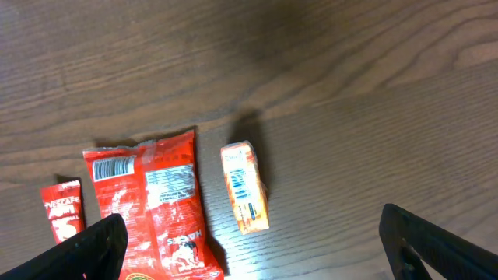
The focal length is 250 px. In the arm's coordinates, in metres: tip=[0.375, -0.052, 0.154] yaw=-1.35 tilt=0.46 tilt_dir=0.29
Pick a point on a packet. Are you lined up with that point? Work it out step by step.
Packet: pixel (243, 181)
Going straight down, the gripper lands at: (252, 185)
Error right in the image ≈ -0.006 m
Error up in the image ≈ 0.003 m
Image right, in the arm's axes = (cos(yaw), sin(yaw)) = (cos(-1.35), sin(-1.35)) = (0.219, -0.976)
Image up, in the arm's axes = (-sin(yaw), cos(yaw)) = (0.976, 0.219)
Move = error right × image right + error up × image up = -0.006 × (0.219, -0.976) + 0.003 × (0.976, 0.219) = (0.002, 0.007) m
Target = tip + move = (0.375, -0.052) + (0.002, 0.007) = (0.377, -0.045) m
Length of the move = √(0.002² + 0.007²) = 0.007 m
Lined up (within 0.02 m)? 0.007 < 0.02, so yes
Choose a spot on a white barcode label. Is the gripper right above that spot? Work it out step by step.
White barcode label: pixel (111, 167)
Going straight down, the gripper lands at: (252, 185)
Error right in the image ≈ -0.132 m
Error up in the image ≈ 0.012 m
Image right, in the arm's axes = (cos(yaw), sin(yaw)) = (cos(-1.35), sin(-1.35)) = (0.219, -0.976)
Image up, in the arm's axes = (-sin(yaw), cos(yaw)) = (0.976, 0.219)
Move = error right × image right + error up × image up = -0.132 × (0.219, -0.976) + 0.012 × (0.976, 0.219) = (-0.017, 0.131) m
Target = tip + move = (0.375, -0.052) + (-0.017, 0.131) = (0.358, 0.079) m
Length of the move = √((-0.017)² + 0.131²) = 0.132 m
Lined up (within 0.02 m)? 0.132 ≥ 0.02, so no
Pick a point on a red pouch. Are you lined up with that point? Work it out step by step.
Red pouch: pixel (61, 195)
Going straight down, the gripper lands at: (252, 185)
Error right in the image ≈ -0.198 m
Error up in the image ≈ -0.019 m
Image right, in the arm's axes = (cos(yaw), sin(yaw)) = (cos(-1.35), sin(-1.35)) = (0.219, -0.976)
Image up, in the arm's axes = (-sin(yaw), cos(yaw)) = (0.976, 0.219)
Move = error right × image right + error up × image up = -0.198 × (0.219, -0.976) + (-0.019) × (0.976, 0.219) = (-0.062, 0.189) m
Target = tip + move = (0.375, -0.052) + (-0.062, 0.189) = (0.313, 0.137) m
Length of the move = √((-0.062)² + 0.189²) = 0.199 m
Lined up (within 0.02 m)? 0.199 ≥ 0.02, so no
